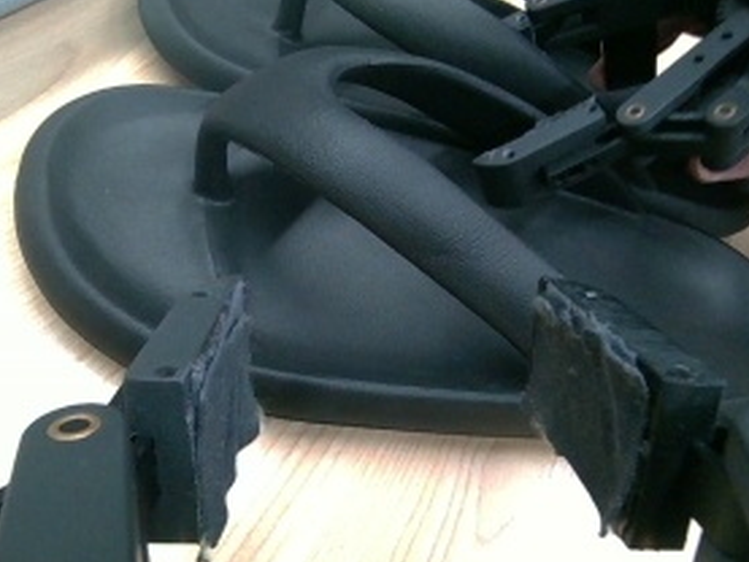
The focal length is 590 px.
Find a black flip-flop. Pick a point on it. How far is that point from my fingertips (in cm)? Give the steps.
Where the fingertips would meet: pixel (385, 347), depth: about 11.2 cm
Black flip-flop: pixel (174, 179), depth: about 18.8 cm
Forward = object depth - fingertip depth = 18.8 - 11.2 = 7.6 cm
Right of the fingertips: about -6.1 cm
Down from the fingertips: about -4.9 cm
Total distance = sqrt(forward^2 + right^2 + down^2) = sqrt(7.6^2 + (-6.1)^2 + (-4.9)^2) = 10.9 cm
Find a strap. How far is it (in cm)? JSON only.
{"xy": [279, 114], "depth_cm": 15.9}
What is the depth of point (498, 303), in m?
0.157
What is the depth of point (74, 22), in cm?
23.0
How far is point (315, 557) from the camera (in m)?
0.161
